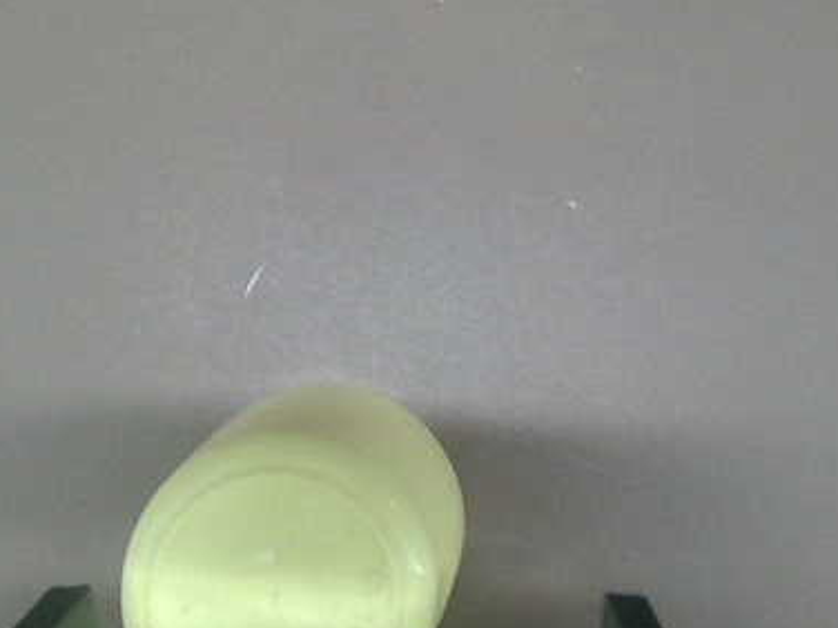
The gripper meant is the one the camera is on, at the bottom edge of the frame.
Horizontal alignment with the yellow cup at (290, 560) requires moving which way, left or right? Looks like left.
